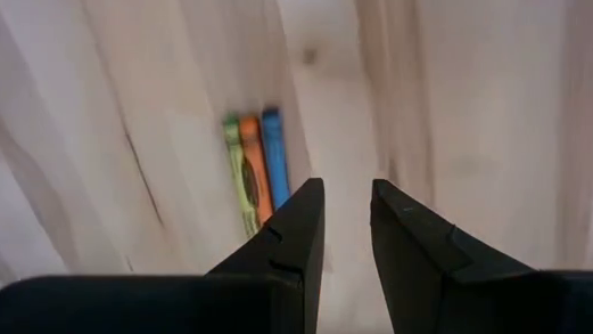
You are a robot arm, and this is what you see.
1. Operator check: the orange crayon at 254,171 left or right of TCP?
Left.
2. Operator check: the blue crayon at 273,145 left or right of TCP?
Left.
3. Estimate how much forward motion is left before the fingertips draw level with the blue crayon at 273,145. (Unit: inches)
3 in.
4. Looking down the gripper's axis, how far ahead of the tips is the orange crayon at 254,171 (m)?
0.07 m.
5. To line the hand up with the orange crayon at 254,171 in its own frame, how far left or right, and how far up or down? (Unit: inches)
Left by 2 in / down by 1 in.
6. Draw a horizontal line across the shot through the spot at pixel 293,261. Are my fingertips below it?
No.
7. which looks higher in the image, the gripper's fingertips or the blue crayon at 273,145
The blue crayon at 273,145.
